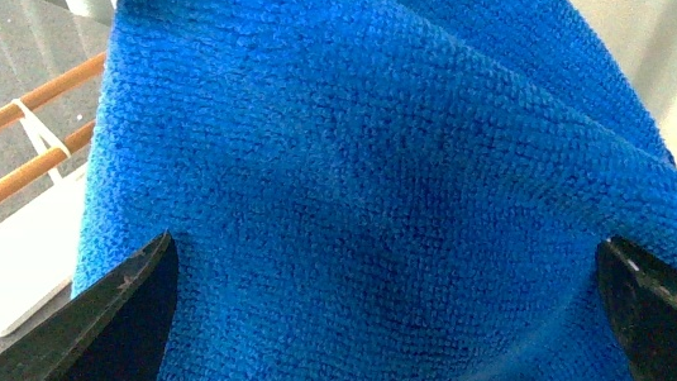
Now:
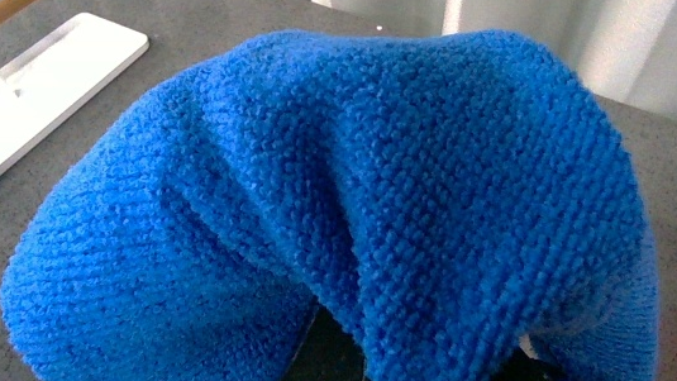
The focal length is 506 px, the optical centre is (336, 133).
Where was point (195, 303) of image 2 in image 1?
moved
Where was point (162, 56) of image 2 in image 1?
hidden
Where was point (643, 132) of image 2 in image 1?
out of view
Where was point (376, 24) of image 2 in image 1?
hidden
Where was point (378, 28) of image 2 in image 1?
hidden
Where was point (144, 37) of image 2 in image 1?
hidden
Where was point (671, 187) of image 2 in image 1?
out of view
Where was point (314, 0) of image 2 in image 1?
hidden
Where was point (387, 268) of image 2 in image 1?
on the gripper
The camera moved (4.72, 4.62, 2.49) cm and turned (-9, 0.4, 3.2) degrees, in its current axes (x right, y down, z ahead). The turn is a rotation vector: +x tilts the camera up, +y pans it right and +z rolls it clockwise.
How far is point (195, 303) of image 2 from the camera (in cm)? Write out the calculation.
Match in image 1: it moved, so can't triangulate
Depth ≈ 8.0 cm
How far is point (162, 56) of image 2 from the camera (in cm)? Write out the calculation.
Match in image 1: hidden, so can't triangulate
Depth ≈ 51.9 cm
